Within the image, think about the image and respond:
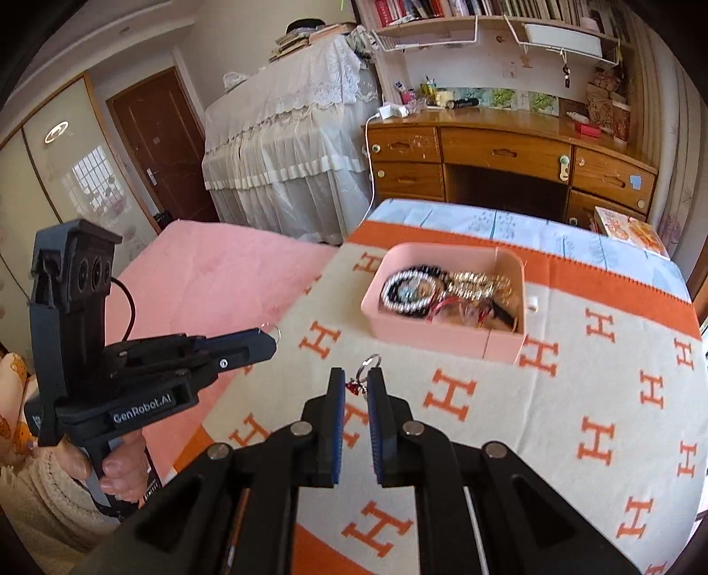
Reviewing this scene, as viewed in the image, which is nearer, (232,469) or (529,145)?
(232,469)

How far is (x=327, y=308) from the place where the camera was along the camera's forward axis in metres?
0.375

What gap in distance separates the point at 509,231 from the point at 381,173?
86.1 cm

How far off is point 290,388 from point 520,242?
39.7 cm

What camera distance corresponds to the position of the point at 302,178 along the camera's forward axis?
4.163 feet

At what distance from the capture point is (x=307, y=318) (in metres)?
0.373

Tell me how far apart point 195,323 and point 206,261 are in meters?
0.333

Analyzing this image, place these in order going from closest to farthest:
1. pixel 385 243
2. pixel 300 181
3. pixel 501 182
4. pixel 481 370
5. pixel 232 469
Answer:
pixel 232 469
pixel 481 370
pixel 385 243
pixel 501 182
pixel 300 181

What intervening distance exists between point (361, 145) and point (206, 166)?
143.2 centimetres

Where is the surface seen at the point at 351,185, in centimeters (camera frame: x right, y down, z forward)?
(-1.7, -56.0, 118.9)

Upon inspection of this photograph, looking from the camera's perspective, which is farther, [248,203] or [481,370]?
[248,203]

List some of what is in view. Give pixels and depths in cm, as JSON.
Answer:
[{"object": "blanket", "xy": [575, 398], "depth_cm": 19.6}]

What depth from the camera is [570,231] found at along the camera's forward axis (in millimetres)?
353

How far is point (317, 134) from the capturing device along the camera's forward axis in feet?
3.342

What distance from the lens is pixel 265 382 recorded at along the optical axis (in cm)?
31.6

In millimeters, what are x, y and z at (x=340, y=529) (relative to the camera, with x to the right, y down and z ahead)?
(-14, 203, 182)

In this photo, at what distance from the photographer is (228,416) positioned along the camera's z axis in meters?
0.293

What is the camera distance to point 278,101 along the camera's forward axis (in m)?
1.104
